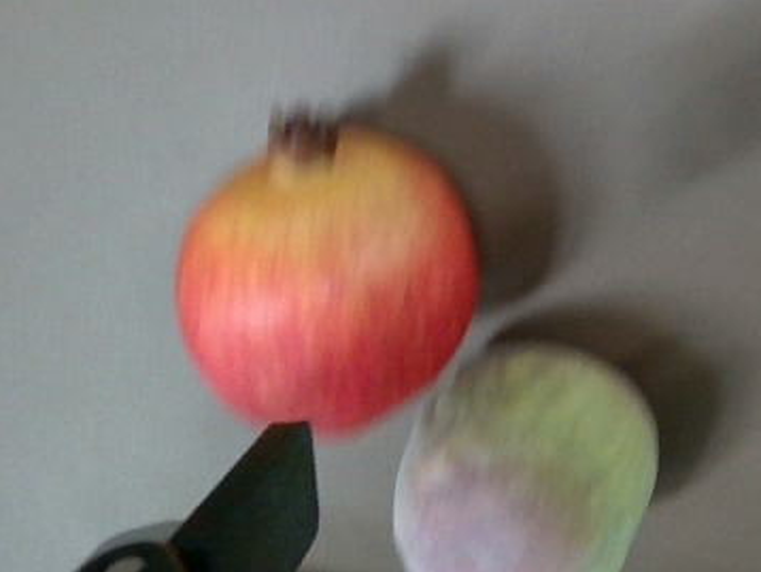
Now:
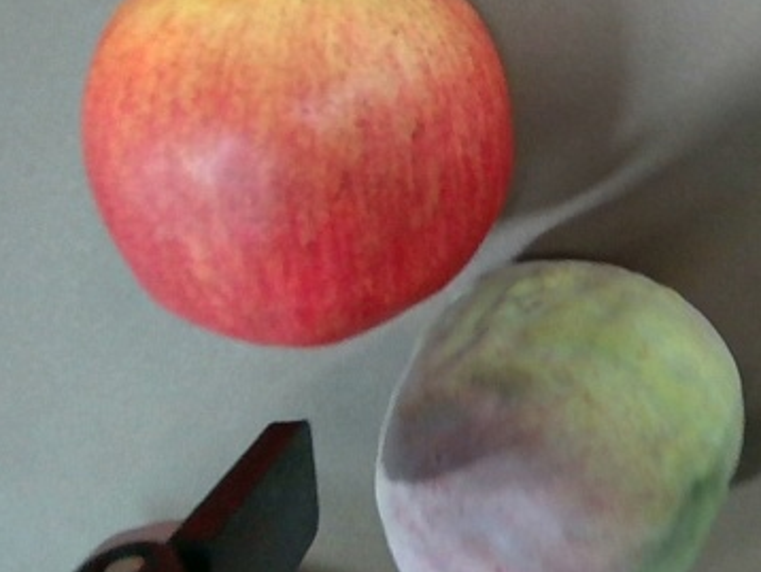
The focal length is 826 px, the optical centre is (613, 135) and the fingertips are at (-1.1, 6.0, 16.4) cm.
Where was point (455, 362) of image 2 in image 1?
[445, 438]
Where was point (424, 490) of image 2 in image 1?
[428, 529]
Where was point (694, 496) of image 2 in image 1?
[616, 521]
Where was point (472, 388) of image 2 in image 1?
[458, 456]
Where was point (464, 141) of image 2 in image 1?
[441, 289]
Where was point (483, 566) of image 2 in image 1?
out of view
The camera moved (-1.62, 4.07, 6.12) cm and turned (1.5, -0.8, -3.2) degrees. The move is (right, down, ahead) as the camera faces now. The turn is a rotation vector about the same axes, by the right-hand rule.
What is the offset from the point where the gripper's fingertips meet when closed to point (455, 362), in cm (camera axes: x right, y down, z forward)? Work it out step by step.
Match in image 1: (445, 438)
Lens distortion: small
Without the rotation = (445, 438) rotated by (-1.5, 0.8, 3.2) degrees = (438, 452)
Parallax in y = 452 - 362 = 90 px
Pixels from centre = 452 - 135 = 317 px
Depth = (focal length * move down - pixels from centre * move ahead) / parallax = (826 * 4.07 - 317 * 6.12) / 90 = (3361.82 - 1940.04) / 90 = 1421.78 / 90 = 15.8 cm
Right of the camera = (x - centre x) * depth / focal length = (455 - 613) * 15.8 / 826 = -3.0 cm
Down from the camera = (y - centre y) * depth / focal length = (362 - 135) * 15.8 / 826 = 4.3 cm
Offset = (right, down, depth) - fingertips = (-3.0, 4.3, 15.8) - (-1.1, 6.0, 16.4) = (-1.9, -1.7, -0.6) cm
Is that point where the fingertips would close? maybe
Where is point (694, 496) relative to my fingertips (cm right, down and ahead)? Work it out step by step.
Match in image 1: (616, 521)
Lens distortion: small
Without the rotation = (616, 521) rotated by (-1.5, 0.8, 3.2) degrees = (605, 548)
Parallax in x = 605 - 694 = -89 px
Pixels from centre = 605 - 613 = -8 px
Depth = (focal length * move right - pixels from centre * move ahead) / parallax = (826 * (-1.62) - (-8) * 6.12) / (-89) = (-1338.12 - (-48.96)) / (-89) = -1289.16 / (-89) = 14.5 cm
Right of the camera = (x - centre x) * depth / focal length = (694 - 613) * 14.5 / 826 = 1.4 cm
Down from the camera = (y - centre y) * depth / focal length = (496 - 135) * 14.5 / 826 = 6.3 cm
Offset = (right, down, depth) - fingertips = (1.4, 6.3, 14.5) - (-1.1, 6.0, 16.4) = (2.5, 0.3, -1.9) cm
Is that point where the fingertips would close? maybe
